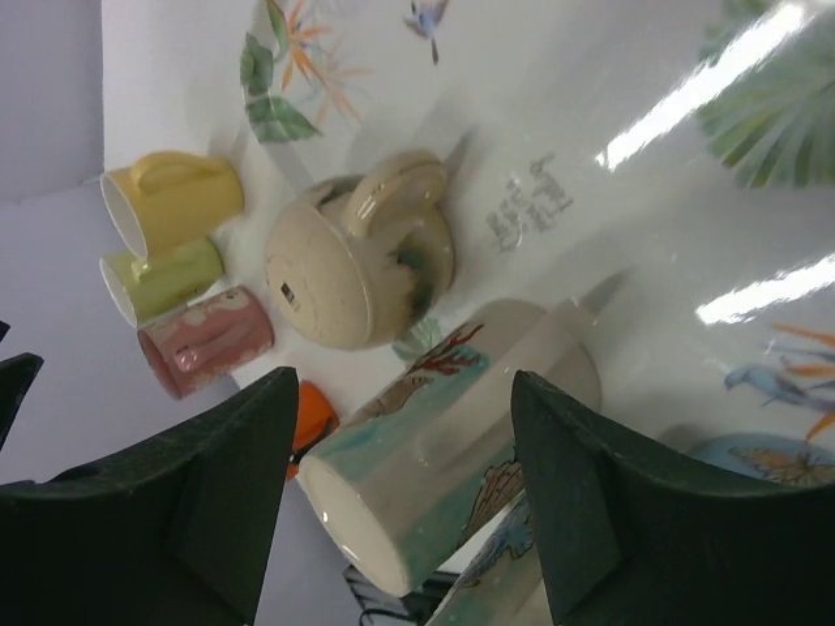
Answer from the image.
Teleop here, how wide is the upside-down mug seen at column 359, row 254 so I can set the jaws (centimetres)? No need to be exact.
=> 11 centimetres
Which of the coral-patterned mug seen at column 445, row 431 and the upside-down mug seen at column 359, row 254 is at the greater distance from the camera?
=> the upside-down mug
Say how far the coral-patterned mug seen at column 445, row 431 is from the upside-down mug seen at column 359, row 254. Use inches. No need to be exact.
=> 4 inches
